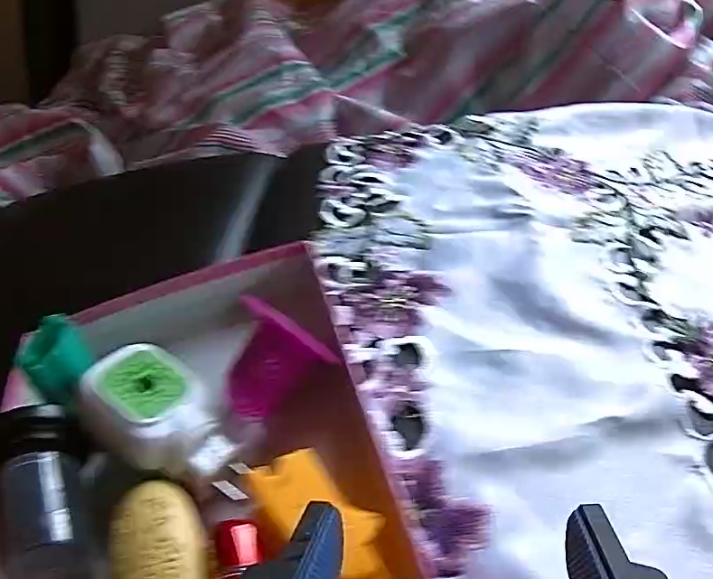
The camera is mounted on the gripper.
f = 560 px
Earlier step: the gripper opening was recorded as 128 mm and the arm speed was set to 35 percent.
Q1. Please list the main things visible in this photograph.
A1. Open box of small items, embroidered cloth, striped fabric, dark surface, gripper fingers

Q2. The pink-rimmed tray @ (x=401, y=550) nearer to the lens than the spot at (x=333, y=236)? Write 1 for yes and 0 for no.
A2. 1

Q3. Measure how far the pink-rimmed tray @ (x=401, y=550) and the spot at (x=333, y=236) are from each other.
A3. Close to 23.2cm.

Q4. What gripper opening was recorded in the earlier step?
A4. 128 mm

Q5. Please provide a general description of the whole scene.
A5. An open box with a pink rim holds several small, colourful objects and rests beside a white cloth embroidered with purple flowers. Striped fabric in pink, white and green lies in the background beyond a dark surface. Two dark gripper fingers are visible at the bottom edge of the picture.

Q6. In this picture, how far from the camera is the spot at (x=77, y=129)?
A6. Maybe 58.6cm.

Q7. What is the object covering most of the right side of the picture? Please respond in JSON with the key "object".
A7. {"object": "white tablecloth with purple floral embroidery"}

